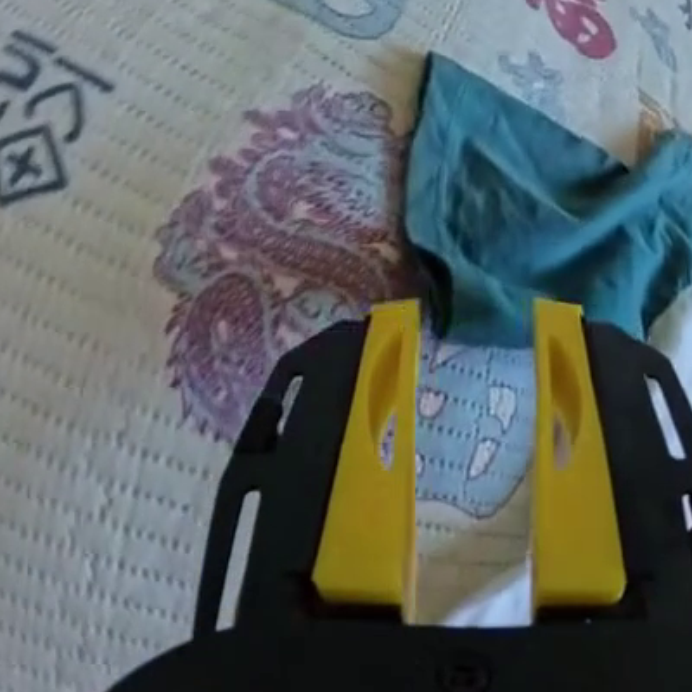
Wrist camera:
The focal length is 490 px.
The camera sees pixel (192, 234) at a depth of 19.6 cm.
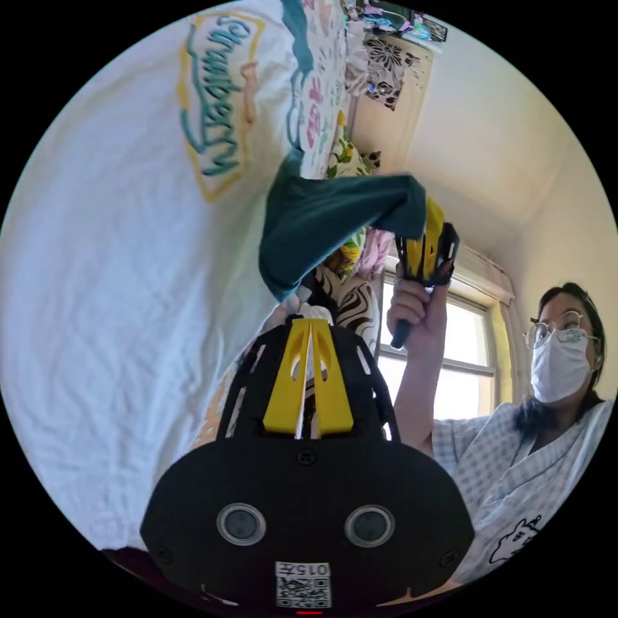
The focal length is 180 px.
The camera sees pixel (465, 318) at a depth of 177.4 cm.
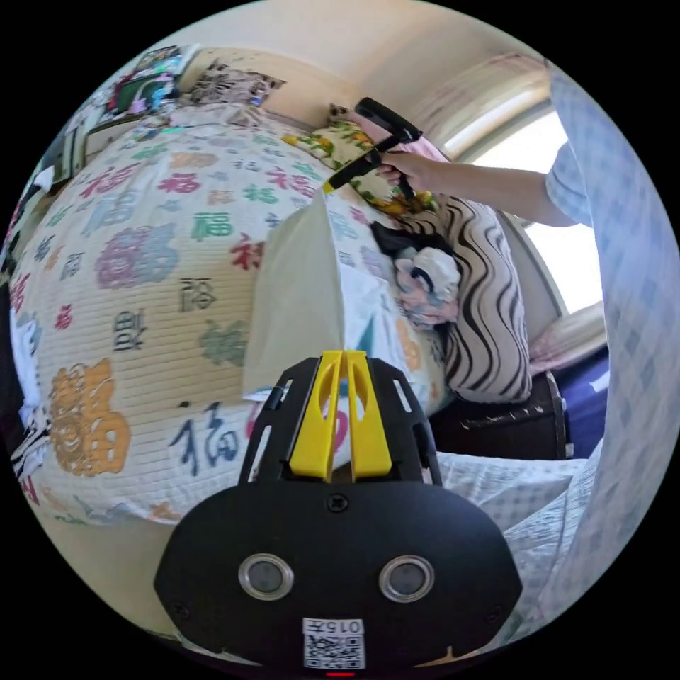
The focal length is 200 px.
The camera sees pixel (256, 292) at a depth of 37.4 cm.
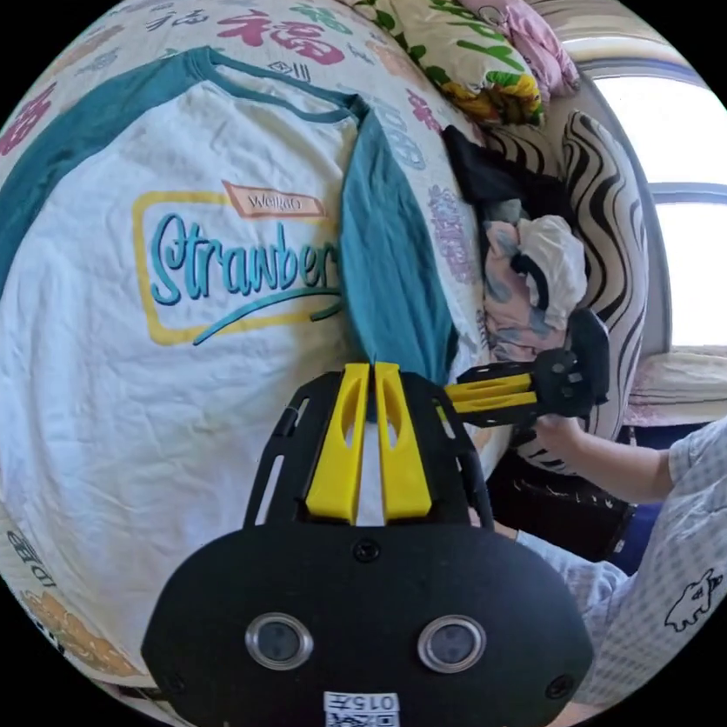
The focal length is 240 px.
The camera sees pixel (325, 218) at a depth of 21.7 cm.
